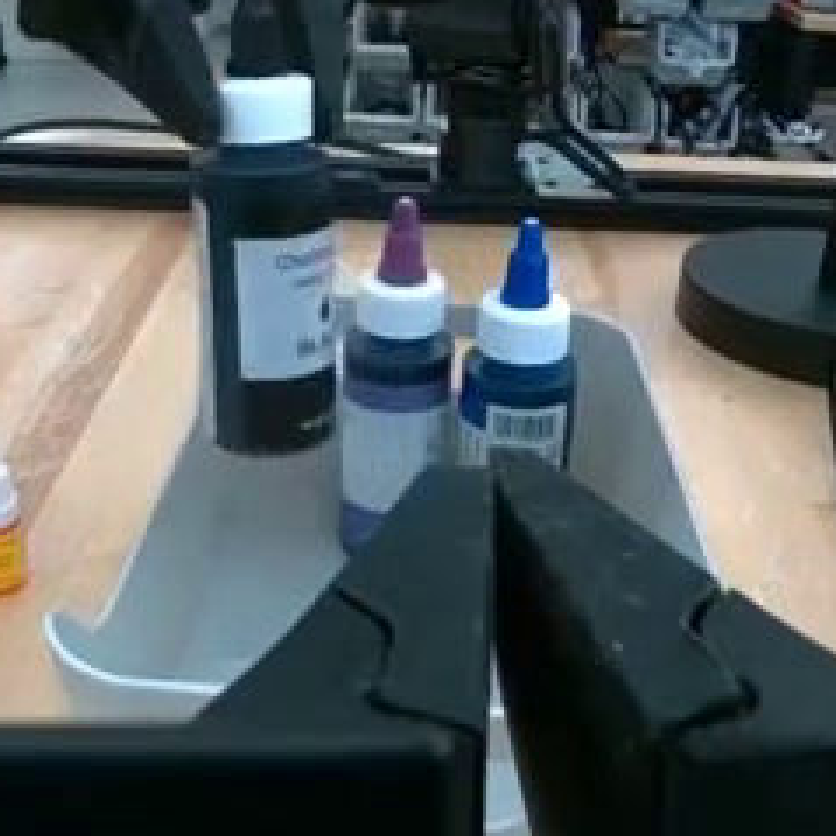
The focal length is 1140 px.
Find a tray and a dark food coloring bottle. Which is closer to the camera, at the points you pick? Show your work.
Tray: pixel (236, 557), depth: about 37.3 cm
Dark food coloring bottle: pixel (267, 173), depth: about 27.3 cm
Compare the depths: 27.3 < 37.3
Closer to the camera: dark food coloring bottle
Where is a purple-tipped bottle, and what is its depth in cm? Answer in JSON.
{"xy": [397, 365], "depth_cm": 34.0}
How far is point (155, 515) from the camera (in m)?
0.314
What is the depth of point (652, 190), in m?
0.740
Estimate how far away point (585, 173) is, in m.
0.725
